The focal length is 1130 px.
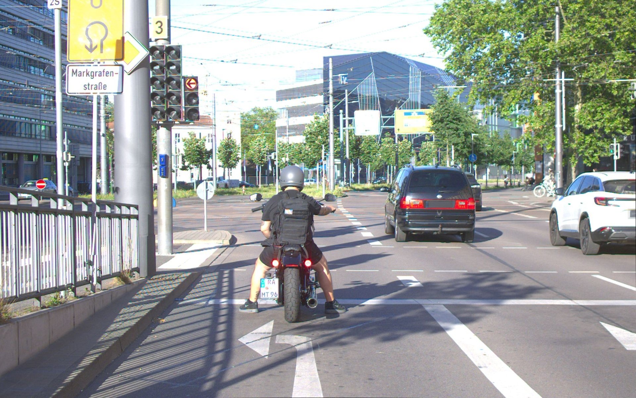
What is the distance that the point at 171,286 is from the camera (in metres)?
13.9

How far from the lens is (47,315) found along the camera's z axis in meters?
8.77

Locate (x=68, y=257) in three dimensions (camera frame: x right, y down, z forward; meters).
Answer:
(-2.23, 0.56, 10.22)

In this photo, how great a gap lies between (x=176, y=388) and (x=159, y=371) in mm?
841

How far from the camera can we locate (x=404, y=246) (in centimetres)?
2330

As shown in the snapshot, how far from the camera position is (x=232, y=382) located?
825 centimetres

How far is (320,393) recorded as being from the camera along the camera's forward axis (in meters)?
7.87

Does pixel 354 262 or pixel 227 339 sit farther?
pixel 354 262

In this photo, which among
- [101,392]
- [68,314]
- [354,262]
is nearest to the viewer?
[101,392]

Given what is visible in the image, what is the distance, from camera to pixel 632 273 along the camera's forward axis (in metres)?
17.4

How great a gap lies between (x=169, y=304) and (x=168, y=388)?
4286mm

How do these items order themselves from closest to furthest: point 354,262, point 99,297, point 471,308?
point 99,297, point 471,308, point 354,262

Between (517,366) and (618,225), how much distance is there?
12.4m

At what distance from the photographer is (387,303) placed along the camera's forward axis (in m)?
13.3

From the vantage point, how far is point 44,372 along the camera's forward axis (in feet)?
26.1

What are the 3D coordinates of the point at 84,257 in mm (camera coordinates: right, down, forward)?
(-2272, 610, 11165)

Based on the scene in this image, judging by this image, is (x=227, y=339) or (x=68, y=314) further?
(x=227, y=339)

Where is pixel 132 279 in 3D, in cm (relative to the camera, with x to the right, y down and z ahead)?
(-219, 100, 1355)

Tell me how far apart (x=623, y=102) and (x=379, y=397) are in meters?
73.1

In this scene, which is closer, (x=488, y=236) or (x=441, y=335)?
(x=441, y=335)

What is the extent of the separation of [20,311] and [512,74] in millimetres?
69999

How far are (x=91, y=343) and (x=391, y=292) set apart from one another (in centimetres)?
602

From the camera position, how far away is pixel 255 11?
105ft
